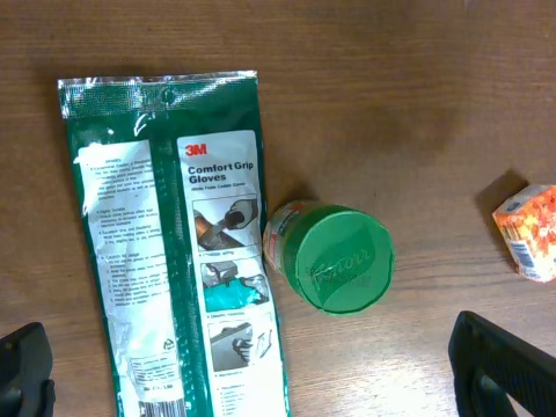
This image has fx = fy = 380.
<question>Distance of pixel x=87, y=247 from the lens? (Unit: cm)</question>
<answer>around 26.2 centimetres</answer>
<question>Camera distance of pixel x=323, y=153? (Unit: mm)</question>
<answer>around 311 millimetres</answer>
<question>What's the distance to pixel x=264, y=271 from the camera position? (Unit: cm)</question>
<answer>around 29.4 centimetres</answer>
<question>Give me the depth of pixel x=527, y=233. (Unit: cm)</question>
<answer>around 34.0 centimetres</answer>
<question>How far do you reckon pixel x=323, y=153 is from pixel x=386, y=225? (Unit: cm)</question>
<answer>around 8.4 centimetres</answer>
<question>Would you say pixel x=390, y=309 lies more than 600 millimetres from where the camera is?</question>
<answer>no</answer>
